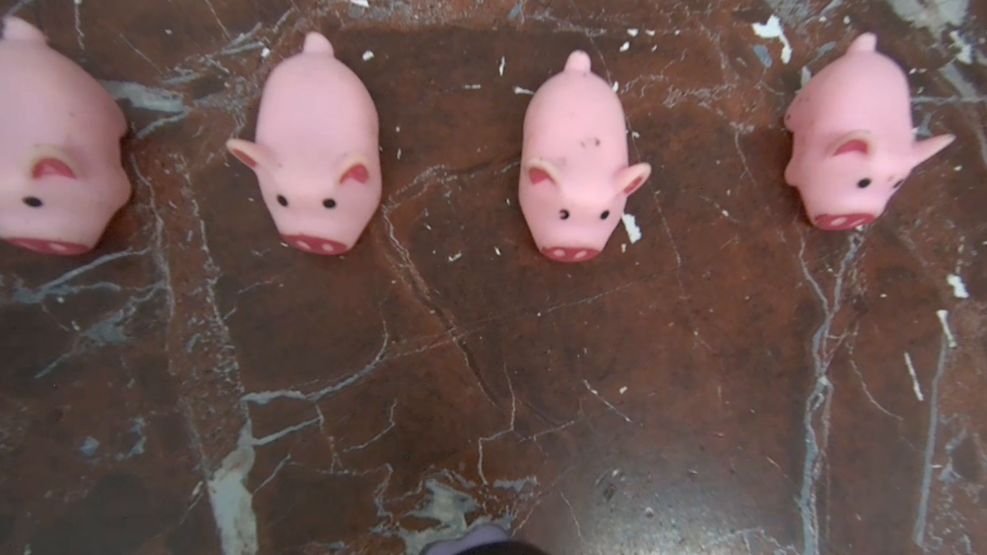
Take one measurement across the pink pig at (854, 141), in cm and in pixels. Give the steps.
Actual size ≈ 4.0 cm
Endpoints: (806, 85), (896, 190)
Size in pixels = sqrt((896 - 806)^2 + (190 - 85)^2) = 138 px
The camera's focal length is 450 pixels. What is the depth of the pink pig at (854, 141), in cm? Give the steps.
Distance = focal length * actual size / size in pixels = 450 * 4.0 / 138 = 13.0 cm
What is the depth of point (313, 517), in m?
0.125
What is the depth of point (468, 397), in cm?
13.3
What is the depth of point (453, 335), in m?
0.134
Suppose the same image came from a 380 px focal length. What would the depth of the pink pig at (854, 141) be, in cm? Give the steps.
Distance = focal length * actual size / size in pixels = 380 * 4.0 / 138 = 11.0 cm
